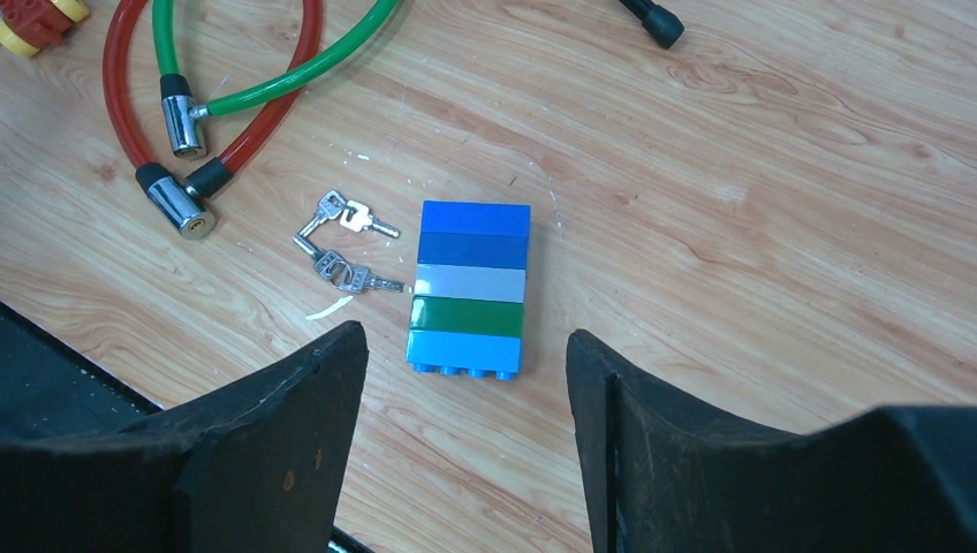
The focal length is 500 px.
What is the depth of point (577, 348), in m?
0.12
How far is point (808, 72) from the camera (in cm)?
31.9
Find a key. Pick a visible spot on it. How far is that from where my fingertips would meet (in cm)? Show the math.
Where the fingertips would meet: at (463, 333), depth ~ 14.9 cm
Key: at (357, 219), depth ~ 33.1 cm
Ahead = object depth - fingertip depth = 33.1 - 14.9 = 18.2 cm
Right of the fingertips ~ -7.8 cm
Down from the fingertips ~ -5.4 cm
Distance = sqrt(ahead**2 + right**2 + down**2) = sqrt(18.2**2 + (-7.8)**2 + (-5.4)**2) = 20.5 cm
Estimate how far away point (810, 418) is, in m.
0.28
